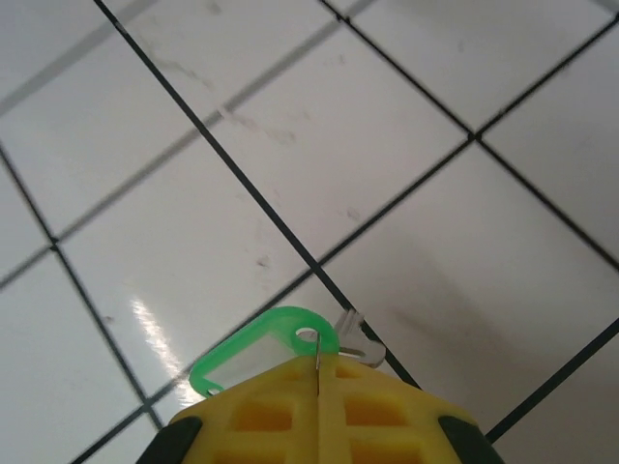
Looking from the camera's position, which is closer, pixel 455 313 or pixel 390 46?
pixel 455 313

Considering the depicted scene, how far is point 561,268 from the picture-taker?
0.165 m

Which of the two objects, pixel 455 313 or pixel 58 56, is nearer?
pixel 455 313

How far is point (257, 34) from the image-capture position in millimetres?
219

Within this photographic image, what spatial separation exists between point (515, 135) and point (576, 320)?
0.088m

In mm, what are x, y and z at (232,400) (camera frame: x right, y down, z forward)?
(-14, 30, 70)

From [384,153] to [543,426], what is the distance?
0.446ft

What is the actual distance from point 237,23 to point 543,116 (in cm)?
17.4

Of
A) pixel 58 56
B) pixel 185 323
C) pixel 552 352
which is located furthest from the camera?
pixel 58 56

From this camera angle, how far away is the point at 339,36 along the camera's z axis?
0.692 ft

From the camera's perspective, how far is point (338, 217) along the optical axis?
0.606 feet

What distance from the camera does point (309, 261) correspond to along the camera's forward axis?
181mm

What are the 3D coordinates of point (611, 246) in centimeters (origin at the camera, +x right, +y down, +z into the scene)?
(13.2, 0.5, 16.5)

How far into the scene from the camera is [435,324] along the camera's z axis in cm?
16.6

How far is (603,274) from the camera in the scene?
0.162m

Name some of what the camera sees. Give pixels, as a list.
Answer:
- keys [242,360]

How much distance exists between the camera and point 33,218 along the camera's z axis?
0.208 meters

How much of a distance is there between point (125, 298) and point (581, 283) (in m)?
0.211
